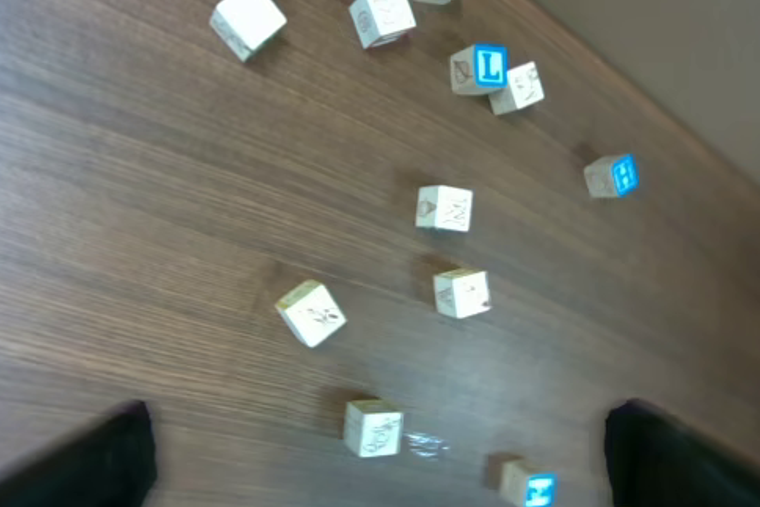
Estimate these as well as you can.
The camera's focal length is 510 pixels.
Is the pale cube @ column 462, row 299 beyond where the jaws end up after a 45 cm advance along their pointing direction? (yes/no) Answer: no
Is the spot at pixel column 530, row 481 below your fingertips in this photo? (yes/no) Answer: Yes.
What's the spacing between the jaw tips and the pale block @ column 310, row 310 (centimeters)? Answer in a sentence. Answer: It measures 23.3 cm.
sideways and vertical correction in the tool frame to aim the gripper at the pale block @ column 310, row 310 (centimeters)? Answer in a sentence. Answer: Move the gripper 5.0 cm left and 10.6 cm down.
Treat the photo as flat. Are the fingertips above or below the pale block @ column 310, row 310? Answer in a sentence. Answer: The fingertips appear below the pale block @ column 310, row 310 in the photo.
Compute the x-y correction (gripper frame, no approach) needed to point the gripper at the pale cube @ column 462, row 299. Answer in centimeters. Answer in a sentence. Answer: Aligning the claw with the pale cube @ column 462, row 299 in the gripper's frame takes 5.4 cm right and 12.9 cm down.
